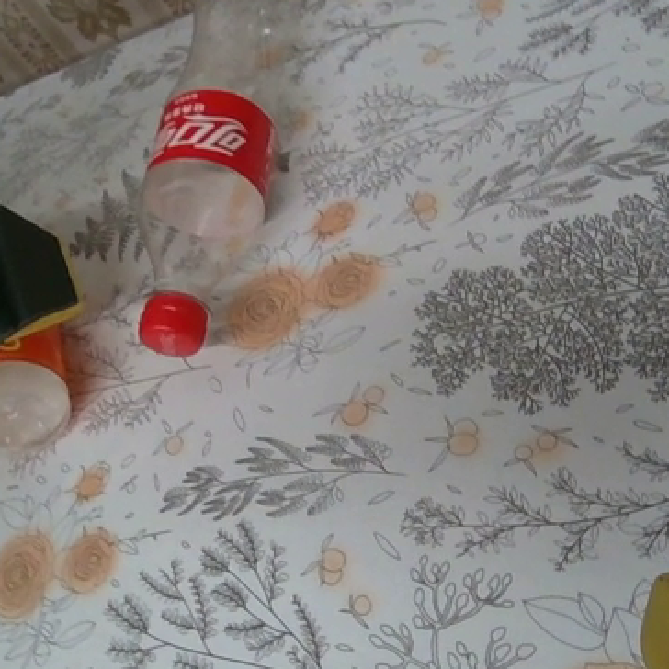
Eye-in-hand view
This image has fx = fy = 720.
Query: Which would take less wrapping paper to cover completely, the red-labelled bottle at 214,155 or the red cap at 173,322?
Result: the red cap
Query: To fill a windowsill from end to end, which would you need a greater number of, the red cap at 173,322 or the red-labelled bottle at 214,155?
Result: the red cap
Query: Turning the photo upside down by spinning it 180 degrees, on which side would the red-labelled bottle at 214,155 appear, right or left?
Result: right
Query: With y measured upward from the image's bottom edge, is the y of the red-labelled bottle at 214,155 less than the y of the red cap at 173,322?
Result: no
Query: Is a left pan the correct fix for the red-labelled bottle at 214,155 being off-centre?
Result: yes
